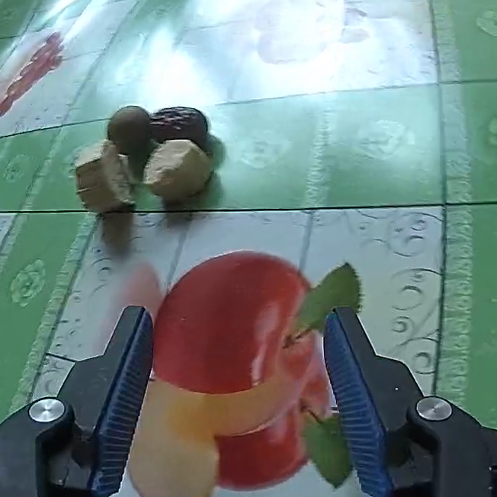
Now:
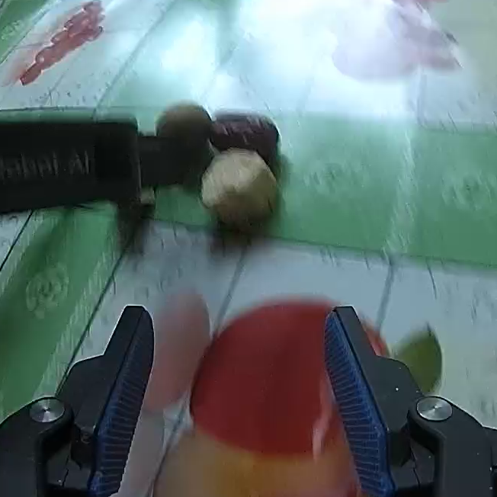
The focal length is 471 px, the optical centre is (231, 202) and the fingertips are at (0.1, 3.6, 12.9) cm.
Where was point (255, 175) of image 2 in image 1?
[188, 157]
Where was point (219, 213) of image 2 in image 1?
[161, 194]
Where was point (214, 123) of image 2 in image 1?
[152, 120]
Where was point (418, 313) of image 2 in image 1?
[337, 254]
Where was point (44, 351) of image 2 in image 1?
[29, 334]
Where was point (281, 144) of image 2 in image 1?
[211, 129]
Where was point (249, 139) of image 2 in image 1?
[181, 129]
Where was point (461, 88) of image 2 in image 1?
[371, 55]
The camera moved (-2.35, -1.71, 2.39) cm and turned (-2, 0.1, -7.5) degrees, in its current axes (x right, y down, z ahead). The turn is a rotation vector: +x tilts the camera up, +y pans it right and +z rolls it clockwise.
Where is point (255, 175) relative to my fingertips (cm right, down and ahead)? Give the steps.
In image 1: (188, 157)
Lens distortion: small
Corrected for the turn = (188, 157) rotated by (2, -0.1, 7.5) degrees = (194, 135)
Shift in x = 194 - 255 = -61 px
Pixels from centre = 194 - 231 = -37 px
Depth = (focal length * move right - pixels from centre * move ahead) / shift = (471 * (-2.35) - (-37) * 2.39) / (-61) = (-1106.85 - (-88.43)) / (-61) = -1018.42 / (-61) = 16.7 cm
Right of the camera = (x - centre x) * depth / focal length = (255 - 231) * 16.7 / 471 = 0.9 cm
Down from the camera = (y - centre y) * depth / focal length = (175 - 202) * 16.7 / 471 = -1.0 cm
Offset = (right, down, depth) - fingertips = (0.9, -1.0, 16.7) - (0.1, 3.6, 12.9) = (0.8, -4.6, 3.8) cm
If I closed now, would that point be between the fingertips? no
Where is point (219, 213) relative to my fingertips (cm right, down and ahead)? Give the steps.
In image 1: (161, 194)
Lens distortion: small
Corrected for the turn = (161, 194) rotated by (2, -0.1, 7.5) degrees = (163, 168)
Shift in x = 163 - 219 = -56 px
Pixels from centre = 163 - 231 = -68 px
Depth = (focal length * move right - pixels from centre * move ahead) / shift = (471 * (-2.35) - (-68) * 2.39) / (-56) = (-1106.85 - (-162.52)) / (-56) = -944.33 / (-56) = 16.9 cm
Right of the camera = (x - centre x) * depth / focal length = (219 - 231) * 16.9 / 471 = -0.4 cm
Down from the camera = (y - centre y) * depth / focal length = (213 - 202) * 16.9 / 471 = 0.4 cm
Offset = (right, down, depth) - fingertips = (-0.4, 0.4, 16.9) - (0.1, 3.6, 12.9) = (-0.5, -3.2, 4.0) cm
If I closed now, would that point be between the fingertips? no
